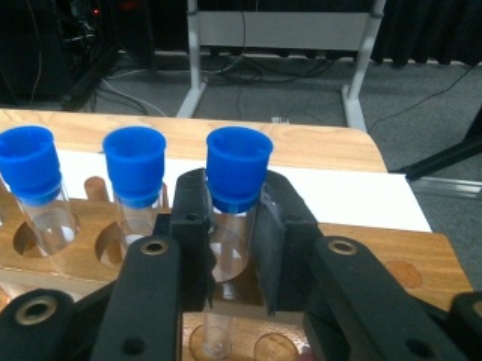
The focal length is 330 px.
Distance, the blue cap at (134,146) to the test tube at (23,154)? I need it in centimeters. approx. 3 cm
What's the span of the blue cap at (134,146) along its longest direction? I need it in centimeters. approx. 2 cm
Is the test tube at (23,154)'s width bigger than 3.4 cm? no
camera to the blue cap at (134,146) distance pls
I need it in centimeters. approx. 9 cm
